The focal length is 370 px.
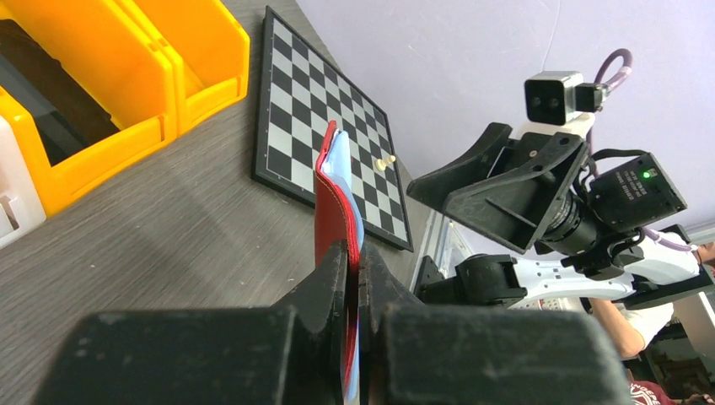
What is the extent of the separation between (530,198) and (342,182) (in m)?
0.172

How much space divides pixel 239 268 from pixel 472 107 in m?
0.561

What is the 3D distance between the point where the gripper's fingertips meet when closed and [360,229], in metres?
0.009

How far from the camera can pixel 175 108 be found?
0.966 feet

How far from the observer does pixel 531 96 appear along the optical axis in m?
0.328

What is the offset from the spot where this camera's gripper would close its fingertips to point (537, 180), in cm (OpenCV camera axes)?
(13.9, -3.5, 12.4)

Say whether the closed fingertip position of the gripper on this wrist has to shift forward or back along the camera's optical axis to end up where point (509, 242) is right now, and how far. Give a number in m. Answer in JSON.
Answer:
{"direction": "forward", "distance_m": 0.129}

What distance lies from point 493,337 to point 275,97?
0.473m

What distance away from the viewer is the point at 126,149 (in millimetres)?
260

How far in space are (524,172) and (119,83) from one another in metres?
0.319

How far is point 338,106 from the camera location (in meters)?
0.597

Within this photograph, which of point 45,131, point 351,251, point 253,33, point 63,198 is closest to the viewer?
point 351,251

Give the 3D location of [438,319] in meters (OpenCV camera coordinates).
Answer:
(0.007, 0.011, 0.033)

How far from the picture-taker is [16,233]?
199 mm

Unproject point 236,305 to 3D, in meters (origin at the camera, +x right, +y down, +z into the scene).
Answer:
(-0.108, 0.091, 0.326)

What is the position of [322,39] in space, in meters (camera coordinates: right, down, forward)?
(-0.070, -0.328, 0.725)

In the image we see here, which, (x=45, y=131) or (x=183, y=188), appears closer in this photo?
(x=45, y=131)

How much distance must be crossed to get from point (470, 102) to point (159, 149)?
58.6 cm

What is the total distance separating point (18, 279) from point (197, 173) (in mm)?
161

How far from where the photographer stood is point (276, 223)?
40.6cm

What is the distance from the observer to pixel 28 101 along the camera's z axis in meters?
0.251

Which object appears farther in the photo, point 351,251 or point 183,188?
point 183,188

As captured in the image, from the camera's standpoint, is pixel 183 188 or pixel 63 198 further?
pixel 183 188

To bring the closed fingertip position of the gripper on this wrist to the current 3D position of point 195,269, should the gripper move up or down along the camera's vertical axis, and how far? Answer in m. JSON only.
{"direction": "down", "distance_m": 0.038}

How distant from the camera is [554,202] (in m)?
0.272

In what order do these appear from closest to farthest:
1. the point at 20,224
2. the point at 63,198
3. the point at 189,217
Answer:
the point at 20,224 < the point at 63,198 < the point at 189,217

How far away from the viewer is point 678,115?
0.631 m
